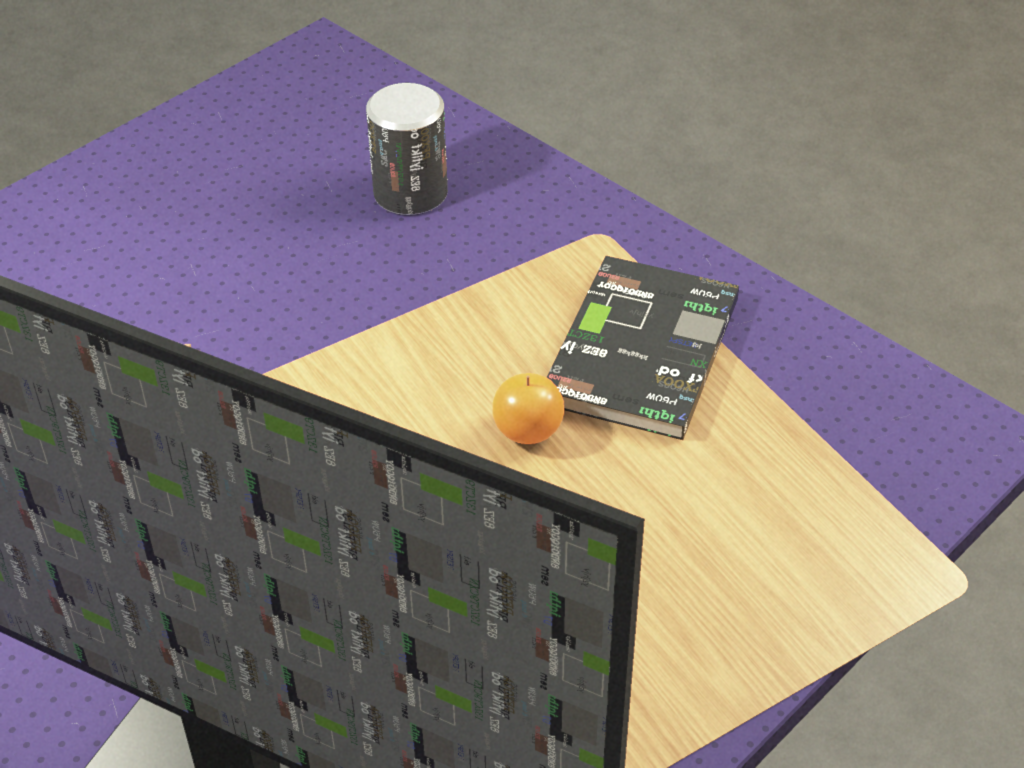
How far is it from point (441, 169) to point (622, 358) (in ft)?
0.952

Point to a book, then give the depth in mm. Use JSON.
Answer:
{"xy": [643, 346], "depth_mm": 1433}

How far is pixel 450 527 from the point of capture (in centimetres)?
76.3

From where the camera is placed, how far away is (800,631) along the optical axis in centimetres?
123.7

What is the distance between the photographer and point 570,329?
1.449 metres

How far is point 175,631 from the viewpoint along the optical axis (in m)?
0.972

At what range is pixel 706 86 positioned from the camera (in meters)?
3.301

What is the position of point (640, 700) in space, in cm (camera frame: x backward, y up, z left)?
(-119.5, -23.4, -9.5)

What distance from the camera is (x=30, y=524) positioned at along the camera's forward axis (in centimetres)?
96.9

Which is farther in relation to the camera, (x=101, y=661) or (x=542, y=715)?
(x=101, y=661)

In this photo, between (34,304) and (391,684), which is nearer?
(34,304)

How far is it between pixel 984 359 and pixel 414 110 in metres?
1.518

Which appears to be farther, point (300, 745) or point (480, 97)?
point (480, 97)

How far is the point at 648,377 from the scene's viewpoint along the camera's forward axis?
1.406 m

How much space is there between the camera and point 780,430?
1.385 meters

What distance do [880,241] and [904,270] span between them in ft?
0.281

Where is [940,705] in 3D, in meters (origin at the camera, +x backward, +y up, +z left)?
(-2.257, -0.448, -0.597)

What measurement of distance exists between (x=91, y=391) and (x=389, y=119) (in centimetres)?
73.6
